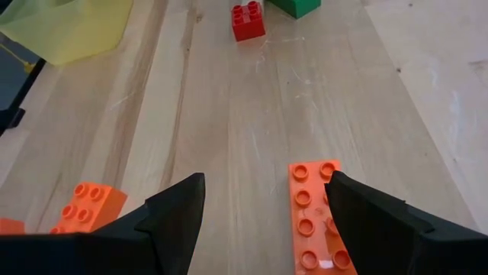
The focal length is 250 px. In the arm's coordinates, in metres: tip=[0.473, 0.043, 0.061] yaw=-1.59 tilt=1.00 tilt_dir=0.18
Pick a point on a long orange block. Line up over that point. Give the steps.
Long orange block: pixel (313, 221)
Spot straight below the gripper: (288, 220)
Offset right in the picture ≈ 0.015 m
Offset up in the picture ≈ -0.008 m
Picture right, in the arm's axes = (cos(yaw), sin(yaw)) = (cos(-1.59), sin(-1.59)) = (-0.019, -1.000)
Picture up, in the arm's axes = (-sin(yaw), cos(yaw)) = (1.000, -0.019)
Move = offset right × picture right + offset up × picture up = 0.015 × (-0.019, -1.000) + (-0.008) × (1.000, -0.019) = (-0.008, -0.015) m
Goal = tip + move = (0.473, 0.043) + (-0.008, -0.015) = (0.465, 0.028) m
Distance to move = √((-0.008)² + (-0.015)²) = 0.017 m
Lined up before the move (within 0.02 m)? 0.017 < 0.02, so yes
